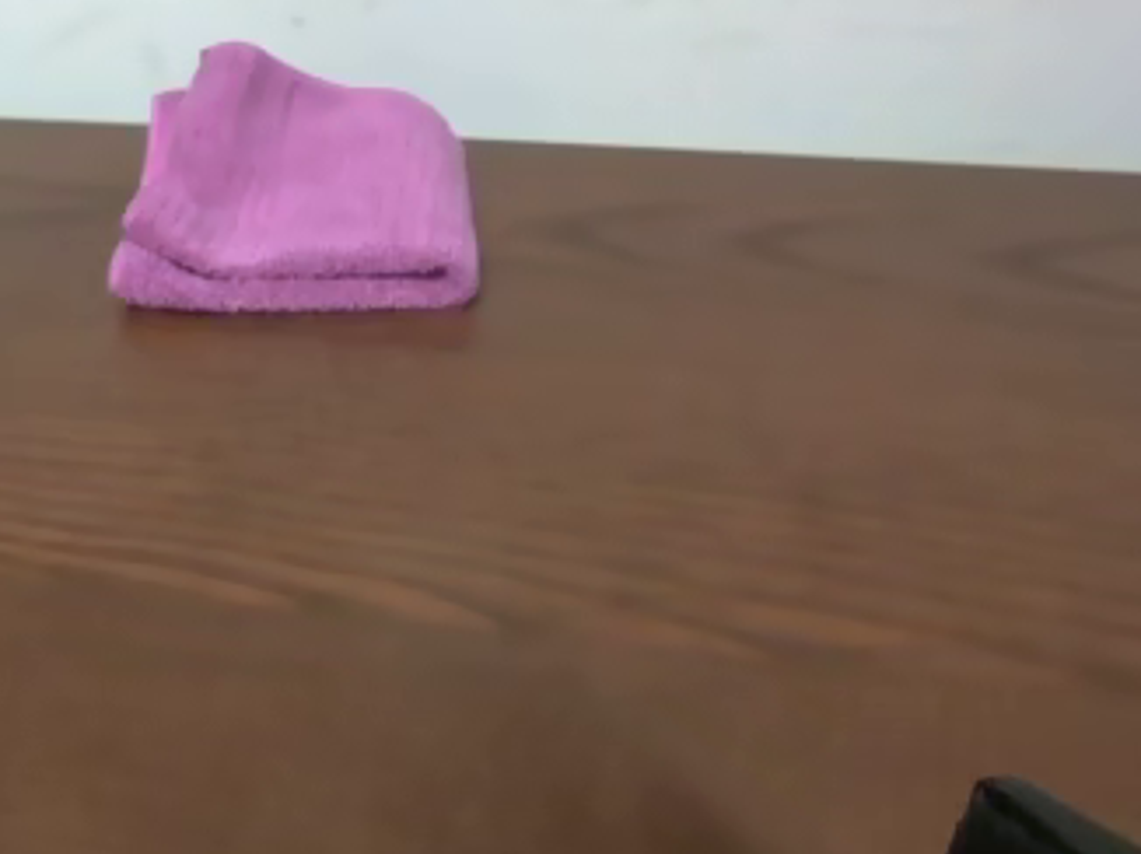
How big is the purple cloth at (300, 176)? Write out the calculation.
True span ≈ 13.5 cm
Opposite edges: (145, 176), (463, 176)
Span in the image = 463 - 145 = 318 px
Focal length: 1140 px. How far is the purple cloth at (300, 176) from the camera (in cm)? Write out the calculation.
Distance from the camera = focal length × true span / span in the image = 1140 × 13.5 / 318 = 48.4 cm
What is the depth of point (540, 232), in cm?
53.0
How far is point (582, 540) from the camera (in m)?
0.357
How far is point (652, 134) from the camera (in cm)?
63.9
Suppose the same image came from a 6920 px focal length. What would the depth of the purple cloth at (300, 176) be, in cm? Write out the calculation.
Distance from the camera = focal length × true span / span in the image = 6920 × 13.5 / 318 = 293.8 cm
